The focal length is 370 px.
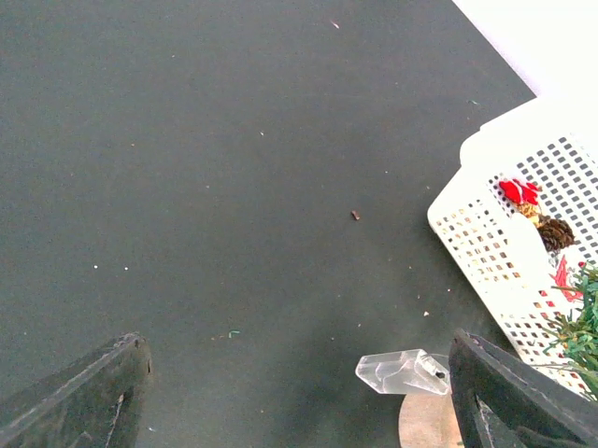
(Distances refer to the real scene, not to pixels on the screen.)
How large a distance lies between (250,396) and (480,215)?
0.824 feet

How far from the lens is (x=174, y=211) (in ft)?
1.007

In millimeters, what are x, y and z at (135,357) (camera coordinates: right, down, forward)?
(-40, 31, 88)

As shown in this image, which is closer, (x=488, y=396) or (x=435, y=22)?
(x=488, y=396)

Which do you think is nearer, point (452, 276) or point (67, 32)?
point (67, 32)

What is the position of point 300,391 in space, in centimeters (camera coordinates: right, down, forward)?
(0.0, 13.1, 29.1)

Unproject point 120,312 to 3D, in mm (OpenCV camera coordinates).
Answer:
(-130, 62, 263)

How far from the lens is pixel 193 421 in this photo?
255mm

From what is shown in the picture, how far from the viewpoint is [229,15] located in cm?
41.7

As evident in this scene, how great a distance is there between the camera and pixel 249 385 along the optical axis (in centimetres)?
27.8

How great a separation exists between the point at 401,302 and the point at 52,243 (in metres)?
0.302

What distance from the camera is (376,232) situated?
0.381 meters

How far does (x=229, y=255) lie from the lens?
31.1cm

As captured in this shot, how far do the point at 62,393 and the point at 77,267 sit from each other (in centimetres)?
23.4

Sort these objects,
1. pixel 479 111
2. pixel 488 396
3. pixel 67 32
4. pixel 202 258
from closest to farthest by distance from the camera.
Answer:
pixel 488 396
pixel 202 258
pixel 67 32
pixel 479 111

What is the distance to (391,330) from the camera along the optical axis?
0.344m

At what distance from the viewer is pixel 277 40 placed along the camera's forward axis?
0.433m

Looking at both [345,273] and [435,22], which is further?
[435,22]

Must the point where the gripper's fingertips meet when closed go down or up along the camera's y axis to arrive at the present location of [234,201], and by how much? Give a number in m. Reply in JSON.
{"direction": "up", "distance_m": 0.056}

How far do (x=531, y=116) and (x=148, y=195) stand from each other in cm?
39.6

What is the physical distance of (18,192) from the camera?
266mm

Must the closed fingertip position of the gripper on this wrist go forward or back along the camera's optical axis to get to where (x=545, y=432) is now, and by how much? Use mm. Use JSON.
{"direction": "back", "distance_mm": 37}

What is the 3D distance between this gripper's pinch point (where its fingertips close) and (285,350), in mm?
215

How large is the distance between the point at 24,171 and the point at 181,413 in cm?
21.3

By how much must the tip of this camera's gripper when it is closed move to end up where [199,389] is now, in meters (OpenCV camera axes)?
(-0.074, 0.085, 0.168)

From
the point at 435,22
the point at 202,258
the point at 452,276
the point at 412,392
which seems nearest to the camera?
the point at 412,392

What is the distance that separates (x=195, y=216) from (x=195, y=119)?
0.327 feet
